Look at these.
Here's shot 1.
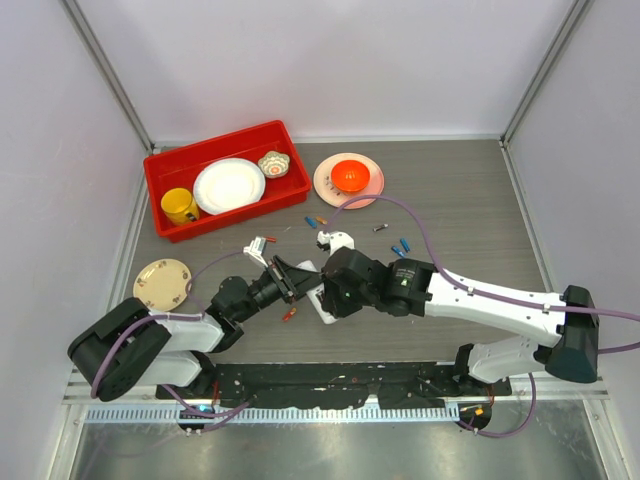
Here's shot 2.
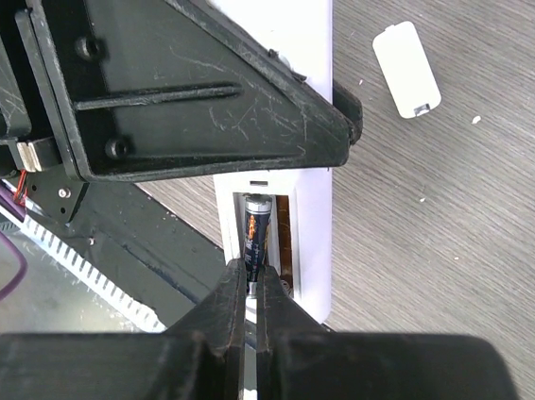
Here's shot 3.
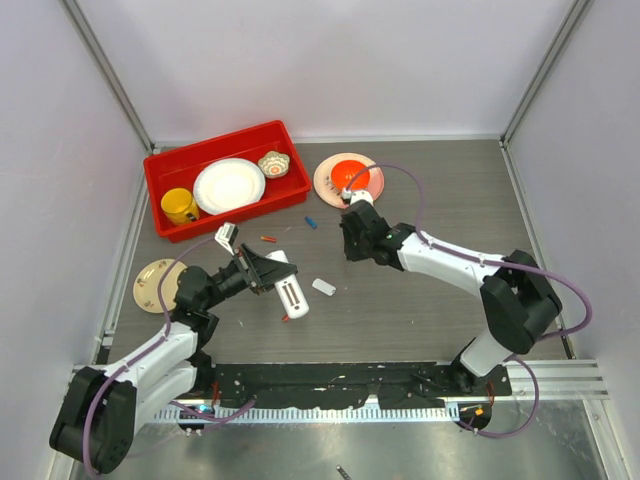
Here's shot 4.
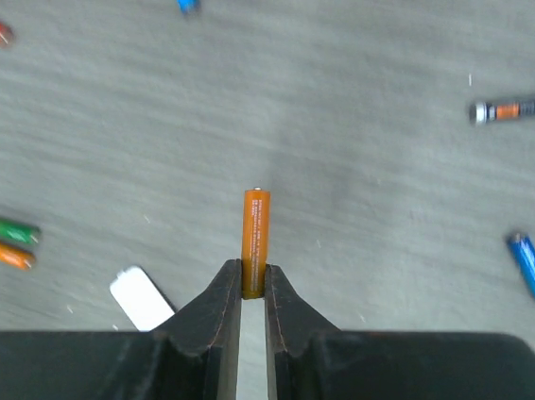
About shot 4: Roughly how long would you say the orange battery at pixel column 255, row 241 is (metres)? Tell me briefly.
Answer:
0.043 m, roughly.
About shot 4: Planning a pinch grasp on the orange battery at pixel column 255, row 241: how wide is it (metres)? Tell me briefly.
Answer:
0.010 m
